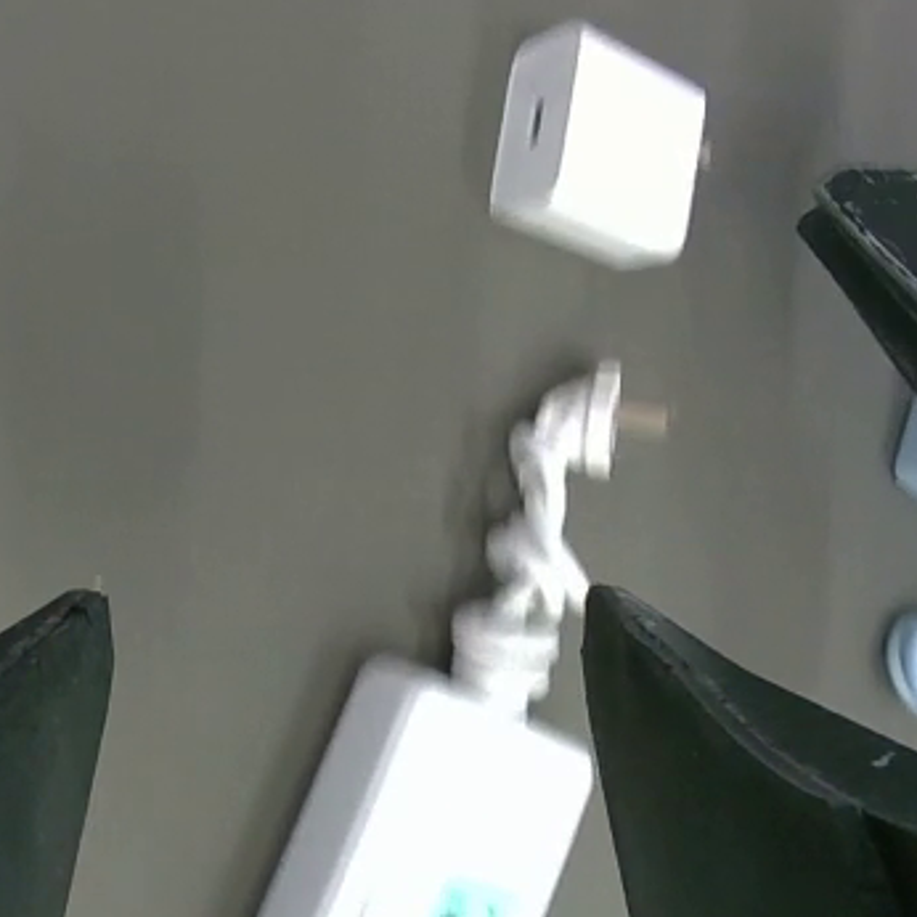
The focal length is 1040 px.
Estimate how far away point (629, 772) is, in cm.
12.3
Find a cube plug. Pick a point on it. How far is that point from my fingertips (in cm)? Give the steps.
Where the fingertips would meet: at (343, 615), depth ≈ 14.9 cm
Cube plug: at (600, 144), depth ≈ 30.4 cm
Ahead = object depth - fingertip depth = 30.4 - 14.9 = 15.5 cm
Right of the fingertips ≈ 7.7 cm
Down from the fingertips ≈ -11.9 cm
Straight-line distance = √(ahead² + right² + down²) = √(15.5² + 7.7² + (-11.9)²) = 21.0 cm
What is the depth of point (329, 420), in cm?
29.6
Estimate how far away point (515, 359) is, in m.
0.331
